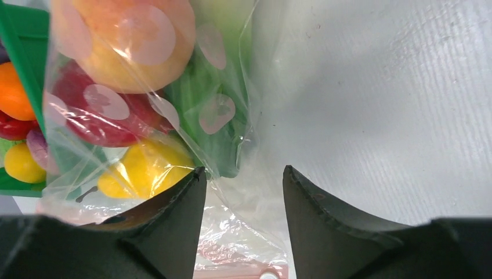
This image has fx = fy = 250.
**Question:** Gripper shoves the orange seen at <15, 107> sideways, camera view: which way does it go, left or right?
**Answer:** left

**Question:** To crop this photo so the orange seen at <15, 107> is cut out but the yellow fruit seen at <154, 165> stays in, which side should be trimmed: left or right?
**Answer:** left

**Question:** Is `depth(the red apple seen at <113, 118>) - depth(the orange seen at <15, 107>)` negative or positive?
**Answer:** negative

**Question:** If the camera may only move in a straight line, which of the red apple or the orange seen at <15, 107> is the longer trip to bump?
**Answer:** the orange

